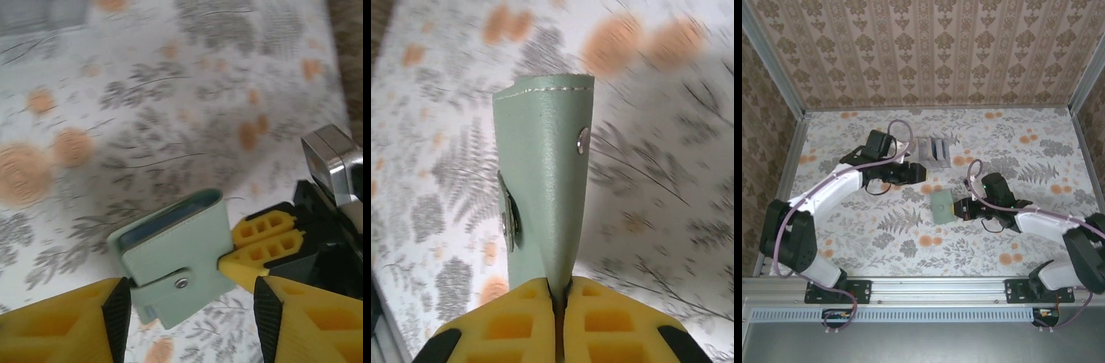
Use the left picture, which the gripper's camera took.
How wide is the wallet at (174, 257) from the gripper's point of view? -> Around 7.4 centimeters, I'd say.
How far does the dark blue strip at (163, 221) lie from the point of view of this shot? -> Maybe 18.3 centimeters.
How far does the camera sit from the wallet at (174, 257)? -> 19.2 centimeters or so.
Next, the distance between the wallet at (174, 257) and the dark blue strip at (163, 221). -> approx 2.8 centimeters
